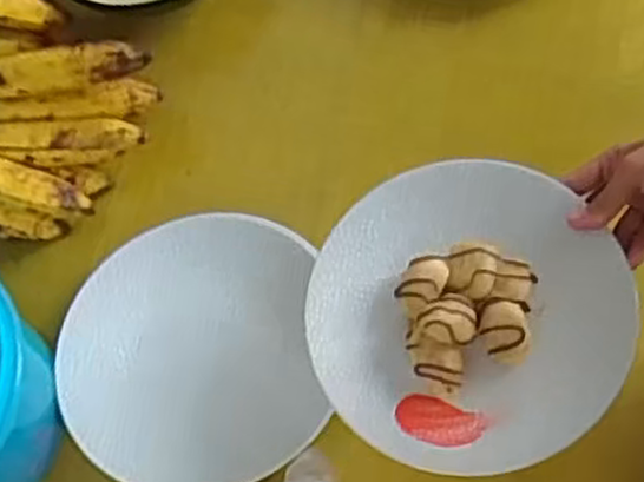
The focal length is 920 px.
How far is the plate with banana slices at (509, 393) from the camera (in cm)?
57.2
